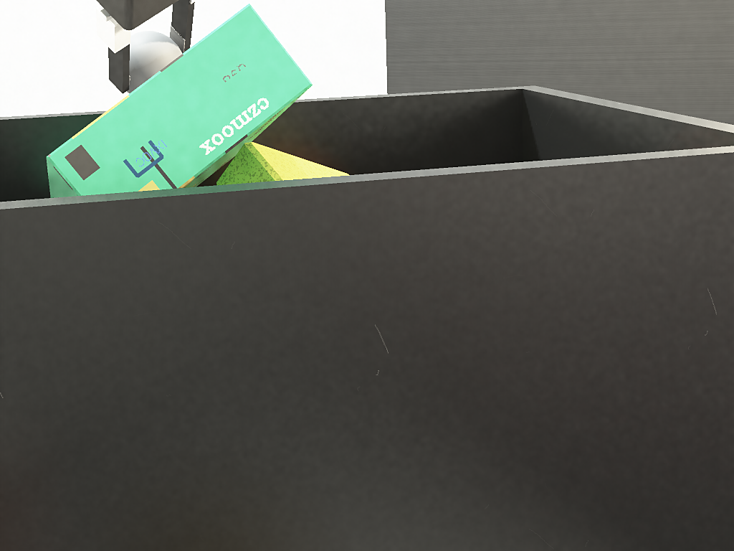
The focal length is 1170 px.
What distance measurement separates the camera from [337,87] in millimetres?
3801

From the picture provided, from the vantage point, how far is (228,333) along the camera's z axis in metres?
0.366

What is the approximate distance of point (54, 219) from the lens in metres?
0.343

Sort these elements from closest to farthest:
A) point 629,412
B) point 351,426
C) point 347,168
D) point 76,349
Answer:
1. point 76,349
2. point 351,426
3. point 629,412
4. point 347,168

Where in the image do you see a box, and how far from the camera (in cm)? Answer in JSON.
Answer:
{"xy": [184, 115], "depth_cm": 41.1}

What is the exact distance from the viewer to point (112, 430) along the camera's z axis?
363 mm

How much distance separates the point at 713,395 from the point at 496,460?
8.5cm

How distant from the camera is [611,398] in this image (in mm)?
409

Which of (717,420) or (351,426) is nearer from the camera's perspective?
(351,426)

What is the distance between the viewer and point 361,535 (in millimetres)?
395

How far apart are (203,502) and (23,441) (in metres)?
0.060

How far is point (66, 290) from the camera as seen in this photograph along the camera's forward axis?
0.349 meters

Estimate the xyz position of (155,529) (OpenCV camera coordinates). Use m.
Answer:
(-0.068, 0.081, 0.375)

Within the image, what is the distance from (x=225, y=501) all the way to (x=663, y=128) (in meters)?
0.248

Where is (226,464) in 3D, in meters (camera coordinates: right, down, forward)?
(-0.045, 0.061, 0.376)

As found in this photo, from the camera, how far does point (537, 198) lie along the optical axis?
0.383 meters

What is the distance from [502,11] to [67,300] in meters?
1.596

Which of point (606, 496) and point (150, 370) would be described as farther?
point (606, 496)
